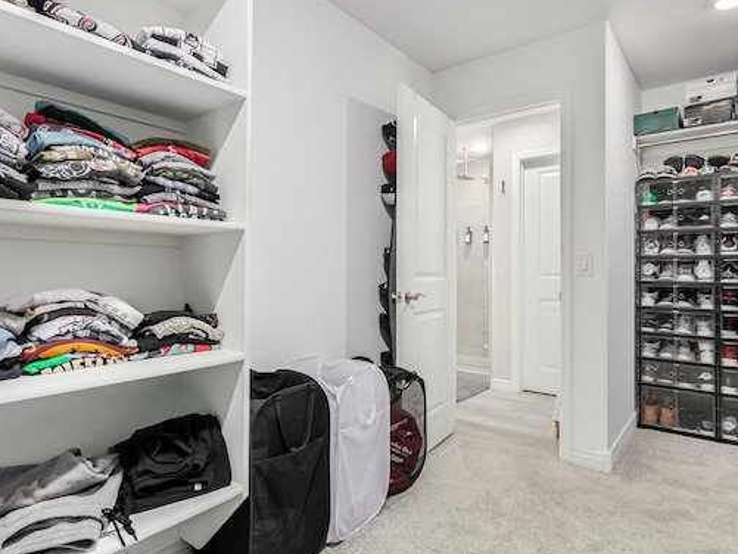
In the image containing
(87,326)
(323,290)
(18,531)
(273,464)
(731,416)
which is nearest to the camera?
(18,531)

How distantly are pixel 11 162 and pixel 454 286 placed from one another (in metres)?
2.37

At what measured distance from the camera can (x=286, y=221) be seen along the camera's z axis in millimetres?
2039

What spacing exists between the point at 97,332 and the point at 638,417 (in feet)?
11.1

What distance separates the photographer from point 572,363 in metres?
2.54

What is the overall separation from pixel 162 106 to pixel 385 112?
1.45 meters

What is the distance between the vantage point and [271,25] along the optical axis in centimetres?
197

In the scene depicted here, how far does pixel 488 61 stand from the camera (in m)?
2.84

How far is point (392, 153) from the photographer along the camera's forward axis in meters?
2.55

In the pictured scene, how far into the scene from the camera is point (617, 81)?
2.67 m

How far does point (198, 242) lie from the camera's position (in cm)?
158

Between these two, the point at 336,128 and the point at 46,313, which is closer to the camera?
the point at 46,313

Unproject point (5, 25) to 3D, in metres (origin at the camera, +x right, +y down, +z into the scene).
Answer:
(-0.83, -0.57, 1.03)

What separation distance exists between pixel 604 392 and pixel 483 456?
0.76 m

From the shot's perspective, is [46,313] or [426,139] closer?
[46,313]

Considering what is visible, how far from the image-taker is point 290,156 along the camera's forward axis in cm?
207

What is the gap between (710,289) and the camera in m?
2.98

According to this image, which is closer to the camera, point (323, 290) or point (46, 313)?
point (46, 313)

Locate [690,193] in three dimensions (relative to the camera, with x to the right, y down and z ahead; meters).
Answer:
(2.20, -0.57, 3.01)

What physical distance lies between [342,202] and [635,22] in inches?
74.8

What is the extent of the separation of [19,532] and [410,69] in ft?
9.42

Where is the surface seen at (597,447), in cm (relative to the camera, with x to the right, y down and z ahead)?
(126, 94, 243)

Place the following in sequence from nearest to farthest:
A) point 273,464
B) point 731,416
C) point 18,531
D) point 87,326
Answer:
point 18,531
point 87,326
point 273,464
point 731,416
